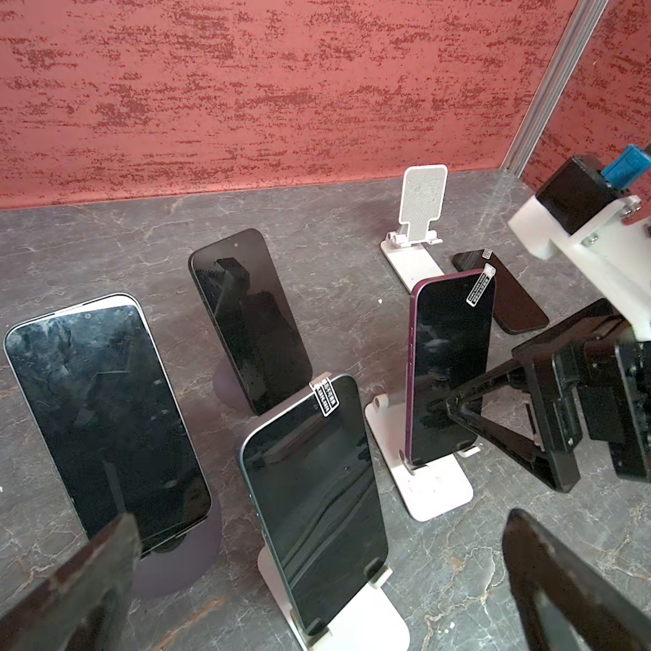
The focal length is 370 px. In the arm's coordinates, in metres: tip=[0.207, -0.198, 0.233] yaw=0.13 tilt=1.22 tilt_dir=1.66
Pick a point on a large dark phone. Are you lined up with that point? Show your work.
Large dark phone: at (83, 353)
Spot straight below the gripper: (277, 634)
Error right in the image ≈ -0.126 m
Error up in the image ≈ 0.107 m
Image right, in the arm's axes = (cos(yaw), sin(yaw)) = (cos(0.13), sin(0.13)) = (0.992, 0.130)
Image up, in the arm's axes = (-sin(yaw), cos(yaw)) = (-0.130, 0.992)
Move = error right × image right + error up × image up = -0.126 × (0.992, 0.130) + 0.107 × (-0.130, 0.992) = (-0.139, 0.090) m
New position = tip + move = (0.207, -0.198) + (-0.139, 0.090) = (0.068, -0.108) m
Distance to move = √((-0.139)² + 0.090²) = 0.166 m
Lined up (within 0.02 m)? 0.166 ≥ 0.02, so no
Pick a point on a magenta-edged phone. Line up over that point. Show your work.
Magenta-edged phone: at (449, 321)
Spot straight below the gripper: (277, 634)
Error right in the image ≈ 0.106 m
Error up in the image ≈ 0.156 m
Image right, in the arm's axes = (cos(yaw), sin(yaw)) = (cos(0.13), sin(0.13)) = (0.992, 0.130)
Image up, in the arm's axes = (-sin(yaw), cos(yaw)) = (-0.130, 0.992)
Move = error right × image right + error up × image up = 0.106 × (0.992, 0.130) + 0.156 × (-0.130, 0.992) = (0.085, 0.169) m
New position = tip + move = (0.207, -0.198) + (0.085, 0.169) = (0.292, -0.029) m
Distance to move = √(0.085² + 0.169²) = 0.189 m
Lined up already (within 0.02 m)? 0.189 ≥ 0.02, so no
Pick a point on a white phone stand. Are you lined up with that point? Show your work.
White phone stand: at (434, 489)
Spot straight below the gripper: (277, 634)
Error right in the image ≈ 0.134 m
Error up in the image ≈ 0.096 m
Image right, in the arm's axes = (cos(yaw), sin(yaw)) = (cos(0.13), sin(0.13)) = (0.992, 0.130)
Image up, in the arm's axes = (-sin(yaw), cos(yaw)) = (-0.130, 0.992)
Move = error right × image right + error up × image up = 0.134 × (0.992, 0.130) + 0.096 × (-0.130, 0.992) = (0.120, 0.113) m
New position = tip + move = (0.207, -0.198) + (0.120, 0.113) = (0.327, -0.085) m
Distance to move = √(0.120² + 0.113²) = 0.165 m
Lined up (within 0.02 m)? 0.165 ≥ 0.02, so no
